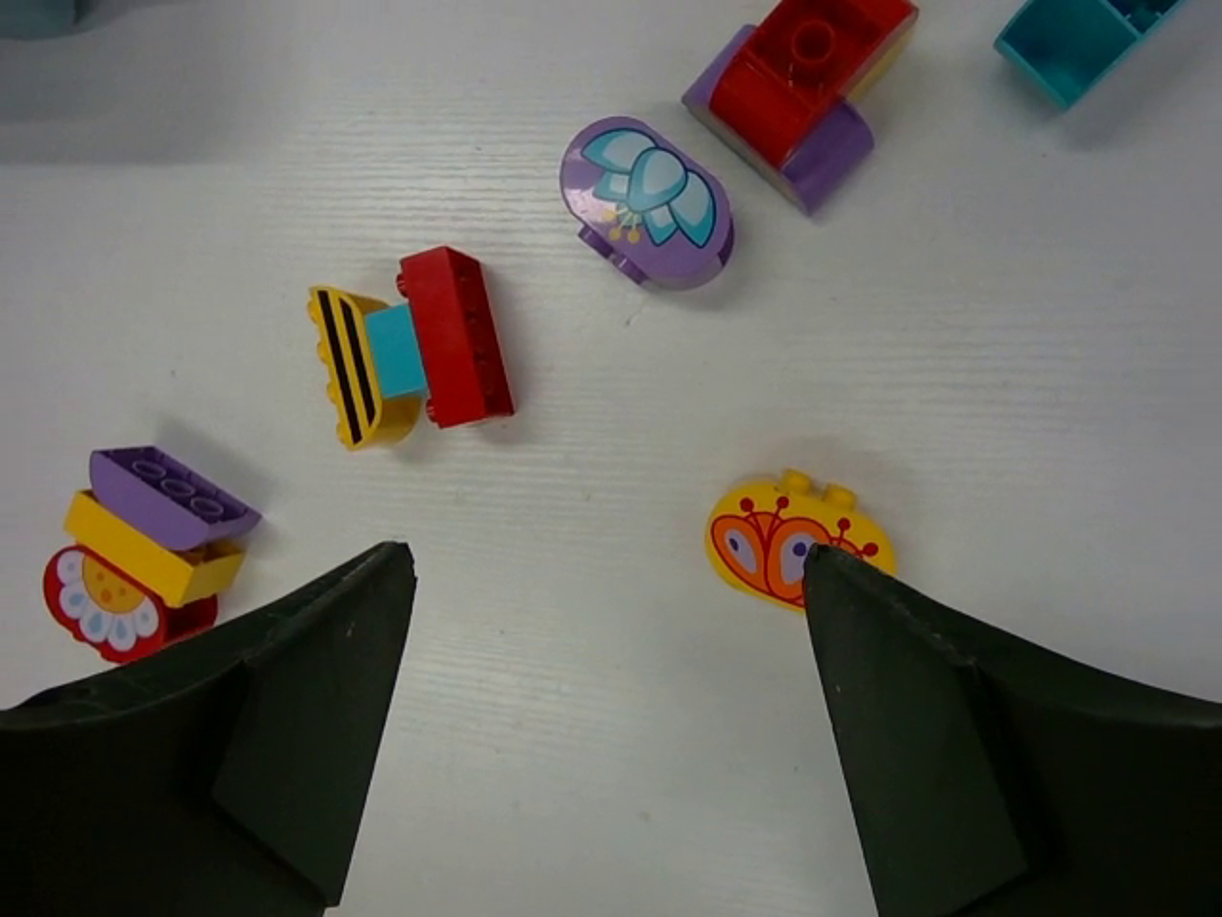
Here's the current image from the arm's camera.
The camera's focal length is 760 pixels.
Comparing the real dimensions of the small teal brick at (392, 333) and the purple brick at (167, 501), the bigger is the purple brick.
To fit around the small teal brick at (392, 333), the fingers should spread 1.8 cm.
